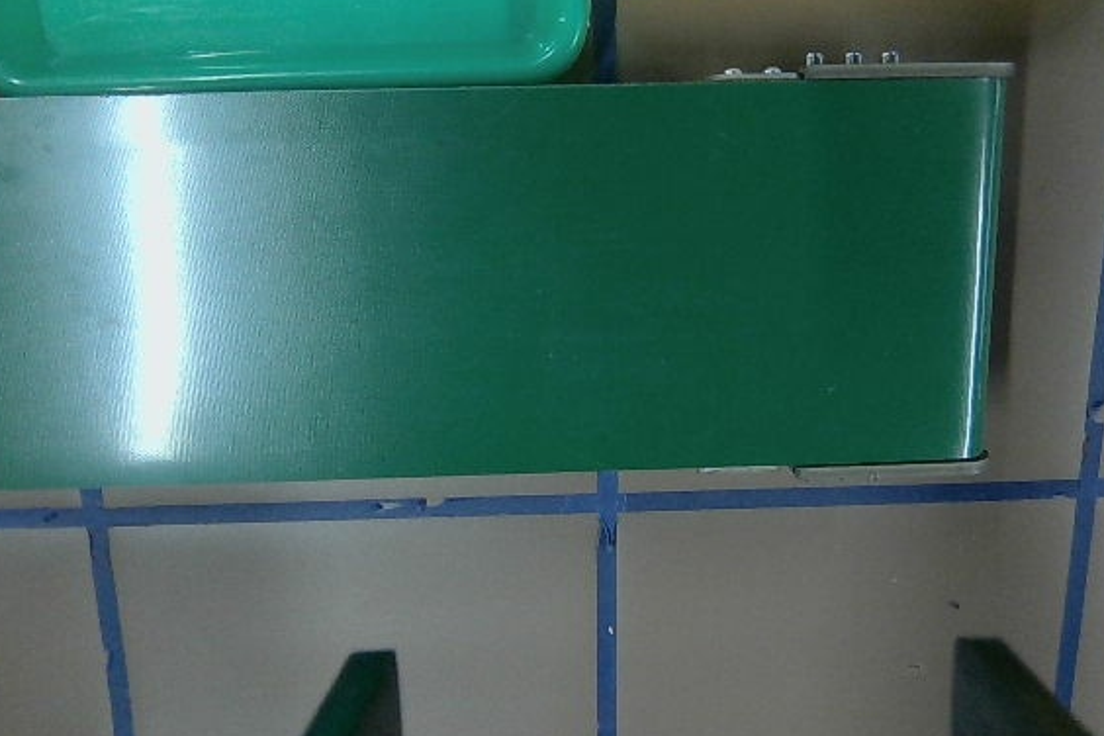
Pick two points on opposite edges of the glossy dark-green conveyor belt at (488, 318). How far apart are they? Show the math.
Real size ~ 14.6 cm
Edges: (482, 89), (493, 471)
Size in the image = sqrt((493 - 482)**2 + (471 - 89)**2) = 382 px
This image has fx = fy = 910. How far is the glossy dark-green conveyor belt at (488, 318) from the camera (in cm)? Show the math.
Depth = focal length * real size / size in the image = 910 * 14.6 / 382 = 34.8 cm
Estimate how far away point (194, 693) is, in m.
0.458
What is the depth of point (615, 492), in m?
0.440
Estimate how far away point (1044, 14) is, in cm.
39.8
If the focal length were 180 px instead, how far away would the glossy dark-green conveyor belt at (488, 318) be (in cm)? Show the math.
Depth = focal length * real size / size in the image = 180 * 14.6 / 382 = 6.9 cm
